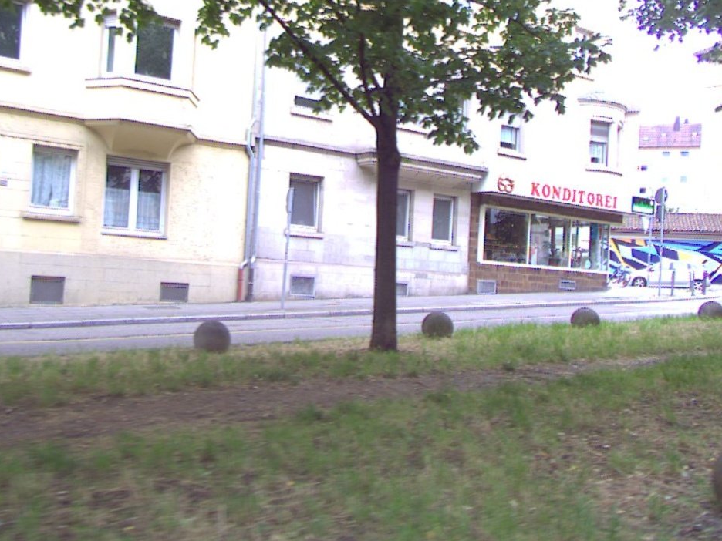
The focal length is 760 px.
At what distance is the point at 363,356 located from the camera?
27.8 feet

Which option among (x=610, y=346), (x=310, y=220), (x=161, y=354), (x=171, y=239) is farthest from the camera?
(x=310, y=220)

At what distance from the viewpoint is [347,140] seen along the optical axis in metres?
22.4

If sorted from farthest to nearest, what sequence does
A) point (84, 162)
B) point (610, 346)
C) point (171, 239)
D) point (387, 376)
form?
point (171, 239) > point (84, 162) > point (610, 346) > point (387, 376)

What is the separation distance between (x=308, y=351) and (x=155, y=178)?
1609 centimetres

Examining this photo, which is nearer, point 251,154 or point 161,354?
point 161,354

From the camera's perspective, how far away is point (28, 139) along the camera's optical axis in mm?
16791

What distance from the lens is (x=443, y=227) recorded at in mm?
25373

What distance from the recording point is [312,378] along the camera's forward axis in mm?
7676

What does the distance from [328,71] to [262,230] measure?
11.2 meters

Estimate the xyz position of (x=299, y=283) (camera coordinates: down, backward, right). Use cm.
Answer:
(35, -2150, -177)

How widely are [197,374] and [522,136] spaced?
22050 millimetres

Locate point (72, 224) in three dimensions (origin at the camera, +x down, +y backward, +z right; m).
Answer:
(-1.04, -17.40, -6.88)

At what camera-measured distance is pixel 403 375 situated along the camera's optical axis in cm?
821

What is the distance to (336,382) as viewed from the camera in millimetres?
7603

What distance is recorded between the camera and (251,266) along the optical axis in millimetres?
20470

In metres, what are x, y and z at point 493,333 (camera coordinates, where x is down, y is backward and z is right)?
(0.84, -11.09, 1.83)

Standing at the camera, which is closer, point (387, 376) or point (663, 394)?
point (663, 394)

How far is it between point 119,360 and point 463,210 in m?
18.7

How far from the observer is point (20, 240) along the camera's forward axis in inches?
656

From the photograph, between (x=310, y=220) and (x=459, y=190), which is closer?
(x=310, y=220)

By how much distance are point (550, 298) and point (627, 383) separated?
1704cm

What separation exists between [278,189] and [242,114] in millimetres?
2218
